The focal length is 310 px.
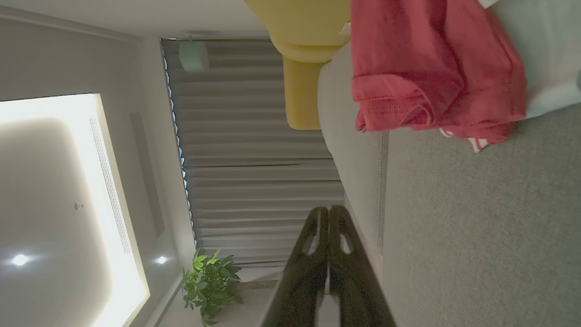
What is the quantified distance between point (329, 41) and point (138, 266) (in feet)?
10.257

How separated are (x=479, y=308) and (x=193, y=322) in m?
3.870

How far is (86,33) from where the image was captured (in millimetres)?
2958

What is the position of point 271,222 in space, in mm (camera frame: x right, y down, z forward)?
(-260, 833, 4284)

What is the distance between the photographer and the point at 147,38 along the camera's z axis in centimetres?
376.0

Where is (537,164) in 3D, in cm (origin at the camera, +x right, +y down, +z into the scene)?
(12.1, 0.0, 13.7)

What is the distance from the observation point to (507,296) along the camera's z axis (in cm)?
15.3

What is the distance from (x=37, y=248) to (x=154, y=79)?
227.8 cm

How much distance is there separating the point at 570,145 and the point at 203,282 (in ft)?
12.509

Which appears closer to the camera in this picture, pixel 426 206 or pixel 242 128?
pixel 426 206

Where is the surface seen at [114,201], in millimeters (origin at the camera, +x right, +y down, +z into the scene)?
(-1694, 379, 3135)

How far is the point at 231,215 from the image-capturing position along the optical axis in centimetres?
428.3

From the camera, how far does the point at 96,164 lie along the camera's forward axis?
116.95 inches

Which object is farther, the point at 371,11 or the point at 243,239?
the point at 243,239

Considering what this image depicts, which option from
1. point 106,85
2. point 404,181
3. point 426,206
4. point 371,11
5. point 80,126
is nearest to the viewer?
point 371,11

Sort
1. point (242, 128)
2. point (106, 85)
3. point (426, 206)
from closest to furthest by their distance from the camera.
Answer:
point (426, 206) → point (106, 85) → point (242, 128)

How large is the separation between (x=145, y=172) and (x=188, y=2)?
239.8cm

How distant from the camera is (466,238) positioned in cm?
19.3

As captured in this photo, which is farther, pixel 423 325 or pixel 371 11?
pixel 423 325

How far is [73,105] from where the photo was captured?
2.730 metres

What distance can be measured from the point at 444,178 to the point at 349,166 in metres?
0.645

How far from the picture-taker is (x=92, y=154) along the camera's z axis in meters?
2.917

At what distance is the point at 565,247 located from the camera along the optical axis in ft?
0.392
